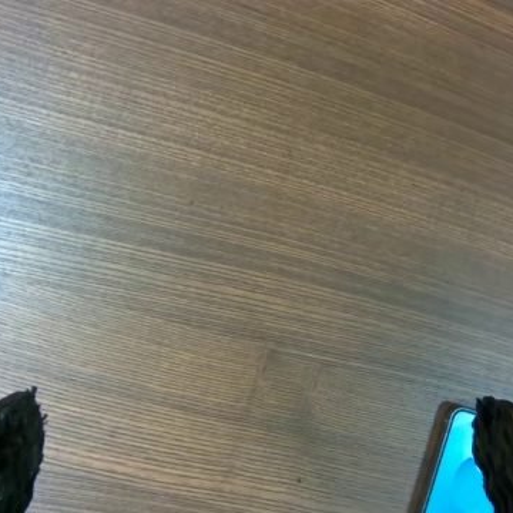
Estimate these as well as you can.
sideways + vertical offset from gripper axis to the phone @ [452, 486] 12.8 cm right, then 20.7 cm down.
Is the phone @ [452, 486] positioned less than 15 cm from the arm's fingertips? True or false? False.
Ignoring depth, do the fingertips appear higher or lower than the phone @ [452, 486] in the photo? Higher.
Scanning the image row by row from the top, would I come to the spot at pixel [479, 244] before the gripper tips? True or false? True.
